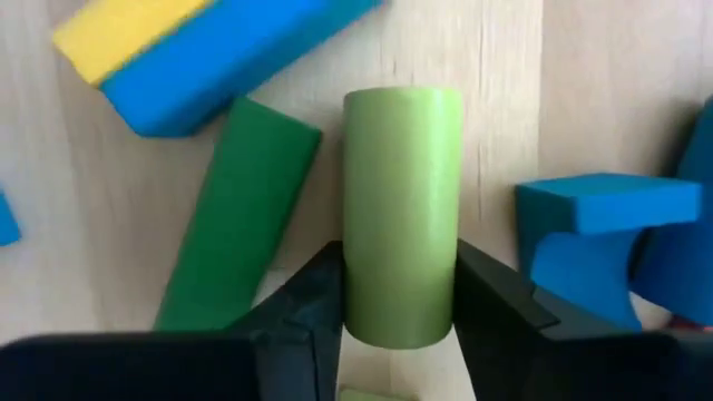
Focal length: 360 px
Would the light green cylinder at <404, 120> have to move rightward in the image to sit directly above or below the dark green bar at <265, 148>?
No
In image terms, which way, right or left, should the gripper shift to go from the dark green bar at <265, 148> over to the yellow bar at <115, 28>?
Left
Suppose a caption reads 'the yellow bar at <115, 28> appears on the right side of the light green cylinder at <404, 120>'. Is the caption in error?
Yes
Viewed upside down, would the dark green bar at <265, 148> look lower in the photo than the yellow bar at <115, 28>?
No
